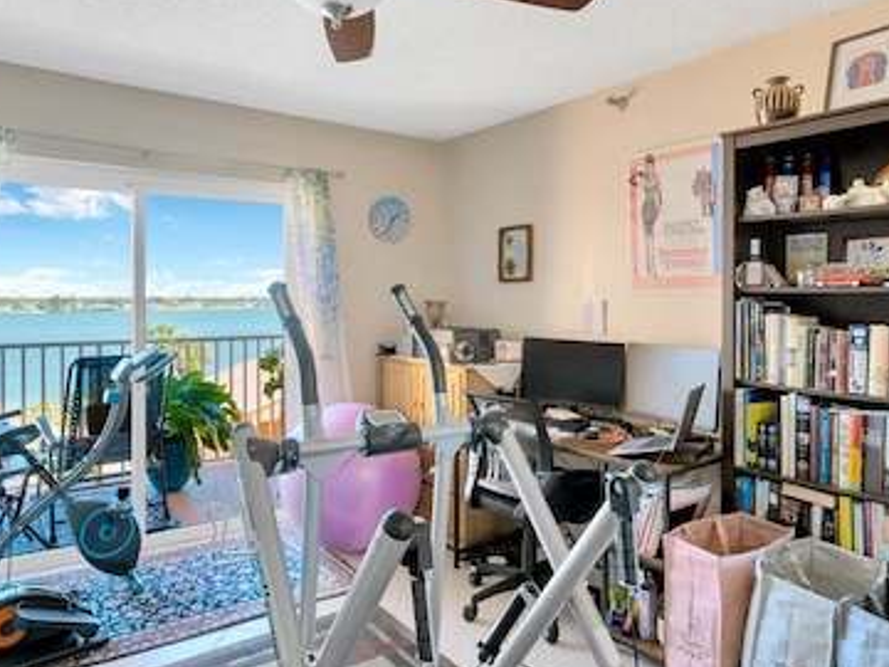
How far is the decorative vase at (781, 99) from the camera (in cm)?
219.7
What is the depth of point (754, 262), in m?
2.34
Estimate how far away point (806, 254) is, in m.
2.38
